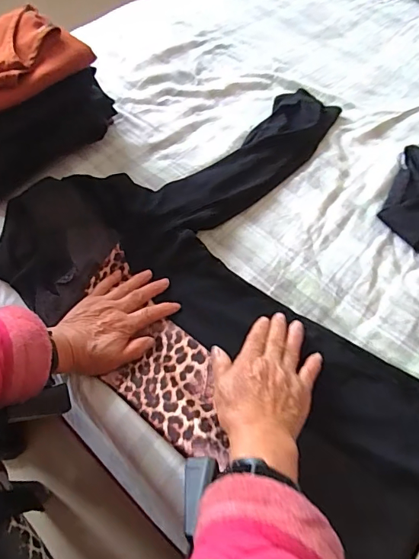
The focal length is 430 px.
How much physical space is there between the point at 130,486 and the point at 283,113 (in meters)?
0.621

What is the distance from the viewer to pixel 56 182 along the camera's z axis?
0.572 m

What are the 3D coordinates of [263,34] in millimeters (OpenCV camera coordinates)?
(104, -517, 939)

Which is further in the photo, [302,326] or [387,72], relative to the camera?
[387,72]

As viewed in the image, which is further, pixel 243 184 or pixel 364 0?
pixel 364 0

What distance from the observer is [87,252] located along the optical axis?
552mm

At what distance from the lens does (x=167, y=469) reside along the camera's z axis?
17.99 inches

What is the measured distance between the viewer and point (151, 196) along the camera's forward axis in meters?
0.602

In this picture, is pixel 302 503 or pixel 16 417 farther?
pixel 16 417

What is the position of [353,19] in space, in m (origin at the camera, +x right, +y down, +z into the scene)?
(0.304, -0.578, 1.023)

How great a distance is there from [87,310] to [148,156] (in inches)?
11.17

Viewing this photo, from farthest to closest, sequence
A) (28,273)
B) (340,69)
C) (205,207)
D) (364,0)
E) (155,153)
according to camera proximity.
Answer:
(364,0) → (340,69) → (155,153) → (205,207) → (28,273)

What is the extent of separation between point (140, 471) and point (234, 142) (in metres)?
0.509

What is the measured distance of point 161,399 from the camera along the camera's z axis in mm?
483

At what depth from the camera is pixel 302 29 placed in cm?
97.2

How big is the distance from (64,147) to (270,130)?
1.091 ft

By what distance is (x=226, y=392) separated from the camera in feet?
1.470

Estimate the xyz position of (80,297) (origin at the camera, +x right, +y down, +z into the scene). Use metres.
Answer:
(-0.169, 0.023, 0.538)

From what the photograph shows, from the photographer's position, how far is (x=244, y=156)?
679mm

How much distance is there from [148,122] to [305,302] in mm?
387

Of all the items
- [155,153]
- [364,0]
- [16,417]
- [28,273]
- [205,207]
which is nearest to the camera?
[16,417]

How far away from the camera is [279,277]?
58.3 cm

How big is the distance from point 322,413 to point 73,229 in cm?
37.1
